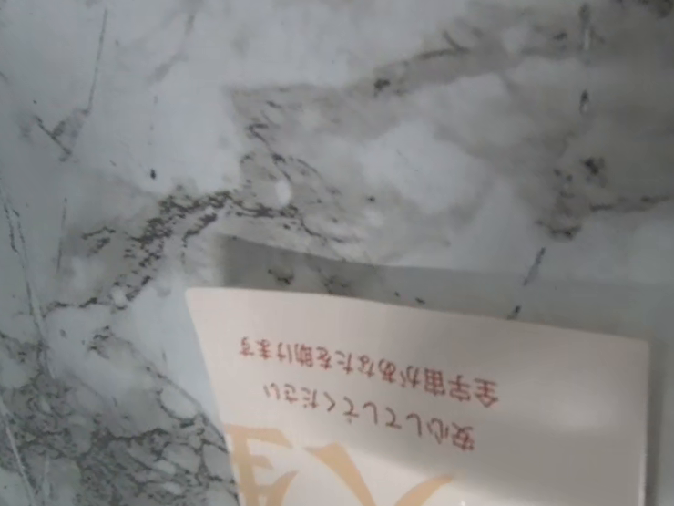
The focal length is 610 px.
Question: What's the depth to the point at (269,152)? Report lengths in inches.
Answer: 5.1 inches

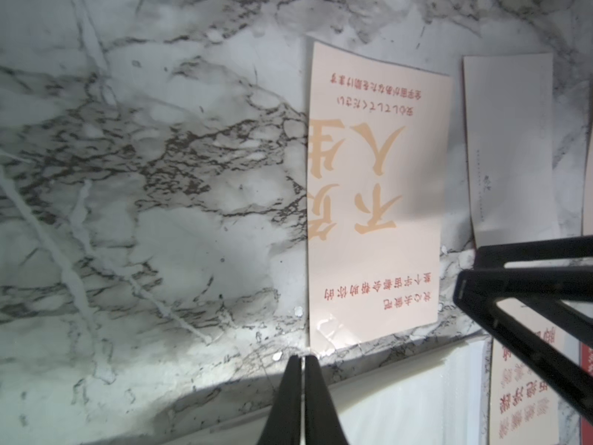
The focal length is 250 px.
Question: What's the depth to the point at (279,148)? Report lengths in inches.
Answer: 4.6 inches

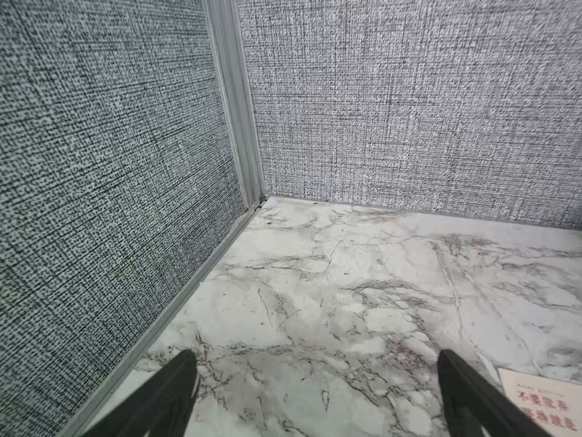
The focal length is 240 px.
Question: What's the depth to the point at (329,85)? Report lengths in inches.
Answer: 17.4 inches

